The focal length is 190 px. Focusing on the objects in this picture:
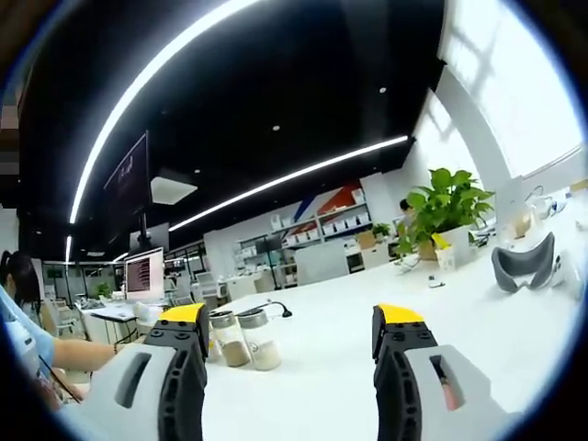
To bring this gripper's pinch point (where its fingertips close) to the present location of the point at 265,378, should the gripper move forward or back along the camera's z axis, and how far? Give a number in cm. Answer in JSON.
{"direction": "forward", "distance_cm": 12.9}

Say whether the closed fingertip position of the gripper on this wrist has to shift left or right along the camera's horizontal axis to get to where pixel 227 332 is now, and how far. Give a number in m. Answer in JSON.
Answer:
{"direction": "left", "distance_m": 0.143}

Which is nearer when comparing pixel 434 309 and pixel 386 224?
pixel 434 309

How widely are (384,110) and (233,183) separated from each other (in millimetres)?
3222

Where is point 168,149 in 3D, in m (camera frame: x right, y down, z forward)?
(-1.721, -0.985, 2.172)

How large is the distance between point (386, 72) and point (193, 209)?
4908 mm

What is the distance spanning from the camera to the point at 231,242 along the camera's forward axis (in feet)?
19.823

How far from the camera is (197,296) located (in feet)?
11.825

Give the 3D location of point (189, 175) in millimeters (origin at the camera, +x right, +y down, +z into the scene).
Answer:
(-1813, -780, 3032)

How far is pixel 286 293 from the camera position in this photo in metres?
1.124

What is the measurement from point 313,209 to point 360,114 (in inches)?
130.45

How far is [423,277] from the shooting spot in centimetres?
55.7

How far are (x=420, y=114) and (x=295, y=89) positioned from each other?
2.583 m

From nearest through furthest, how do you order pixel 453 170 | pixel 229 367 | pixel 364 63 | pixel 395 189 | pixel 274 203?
pixel 229 367, pixel 364 63, pixel 453 170, pixel 395 189, pixel 274 203

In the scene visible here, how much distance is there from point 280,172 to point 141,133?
111.04 inches

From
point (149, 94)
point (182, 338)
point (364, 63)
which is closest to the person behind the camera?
point (182, 338)

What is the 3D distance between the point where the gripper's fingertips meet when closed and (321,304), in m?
0.631

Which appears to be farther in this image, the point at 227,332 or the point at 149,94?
the point at 149,94

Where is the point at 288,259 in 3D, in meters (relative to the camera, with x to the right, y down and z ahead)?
(-0.096, 1.175, 5.680)

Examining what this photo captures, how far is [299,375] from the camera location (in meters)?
0.254

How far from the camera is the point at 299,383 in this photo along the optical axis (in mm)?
228

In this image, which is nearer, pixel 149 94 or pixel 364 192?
pixel 149 94

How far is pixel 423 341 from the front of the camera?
0.059 metres

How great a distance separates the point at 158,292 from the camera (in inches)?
25.29

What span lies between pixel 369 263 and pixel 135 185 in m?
2.959

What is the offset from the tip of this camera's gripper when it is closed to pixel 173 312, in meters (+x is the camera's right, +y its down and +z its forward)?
(-0.079, -0.002, -0.042)

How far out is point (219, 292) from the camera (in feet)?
11.376
